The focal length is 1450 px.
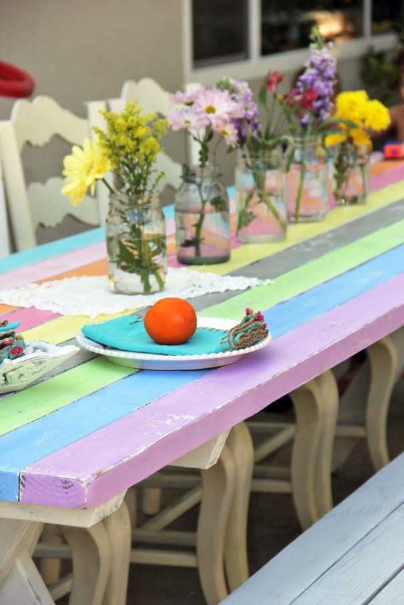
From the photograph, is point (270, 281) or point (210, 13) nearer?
point (270, 281)

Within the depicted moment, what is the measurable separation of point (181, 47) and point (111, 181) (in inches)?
115

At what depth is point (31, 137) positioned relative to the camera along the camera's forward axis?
4.20 meters

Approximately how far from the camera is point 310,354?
227 centimetres

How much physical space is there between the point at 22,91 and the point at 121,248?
23.6 inches

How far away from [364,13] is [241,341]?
804 centimetres

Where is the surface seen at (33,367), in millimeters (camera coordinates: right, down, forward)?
(-235, 90, 2012)

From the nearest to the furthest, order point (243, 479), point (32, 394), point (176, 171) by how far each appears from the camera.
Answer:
point (32, 394) → point (243, 479) → point (176, 171)

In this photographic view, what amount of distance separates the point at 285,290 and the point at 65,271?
1.88 ft

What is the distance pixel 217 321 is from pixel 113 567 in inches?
17.3

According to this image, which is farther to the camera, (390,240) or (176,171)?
(176,171)

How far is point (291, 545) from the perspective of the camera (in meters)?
2.26

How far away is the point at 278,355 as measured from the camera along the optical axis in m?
2.27

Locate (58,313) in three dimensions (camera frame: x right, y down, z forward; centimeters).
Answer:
(-26, 2, 265)

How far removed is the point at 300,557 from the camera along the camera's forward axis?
2184 millimetres

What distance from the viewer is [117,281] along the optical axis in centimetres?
283

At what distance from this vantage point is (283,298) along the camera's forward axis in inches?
108

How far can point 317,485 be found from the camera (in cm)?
330

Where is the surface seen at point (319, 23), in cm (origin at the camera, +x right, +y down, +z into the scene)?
(75, -180, 929)

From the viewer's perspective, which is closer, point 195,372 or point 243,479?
point 195,372

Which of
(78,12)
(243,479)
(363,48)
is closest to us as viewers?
(243,479)

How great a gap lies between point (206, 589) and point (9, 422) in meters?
1.04

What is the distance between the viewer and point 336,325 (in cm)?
247
